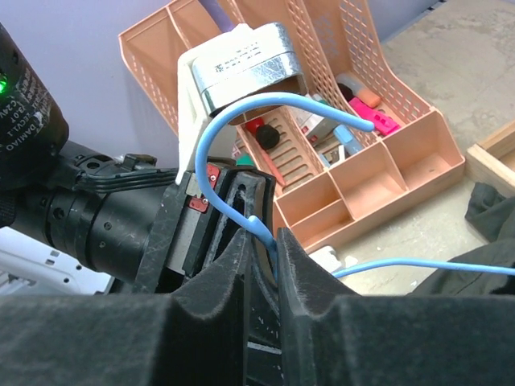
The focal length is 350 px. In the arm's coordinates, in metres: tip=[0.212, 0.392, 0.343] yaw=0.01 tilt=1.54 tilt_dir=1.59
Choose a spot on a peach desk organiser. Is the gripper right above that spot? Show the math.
Peach desk organiser: at (334, 203)
Spot straight below the gripper: (265, 234)
Error right in the picture ≈ -0.007 m, ignoring height (the point only appears right of the landing spot because of the viewpoint)
Error up in the picture ≈ 0.198 m
Picture right, in the arm's axes = (cos(yaw), sin(yaw)) = (cos(0.01), sin(0.01)) = (1.000, 0.010)
Picture up, in the arm's axes = (-sin(yaw), cos(yaw)) = (-0.010, 1.000)
Move = error right × picture right + error up × picture up = -0.007 × (1.000, 0.010) + 0.198 × (-0.010, 1.000) = (-0.009, 0.198) m
Target = tip + move = (0.212, 0.392) + (-0.009, 0.198) = (0.203, 0.590) m
Length of the move = √((-0.009)² + 0.198²) = 0.198 m
Lined up (within 0.02 m)? 0.198 ≥ 0.02, so no
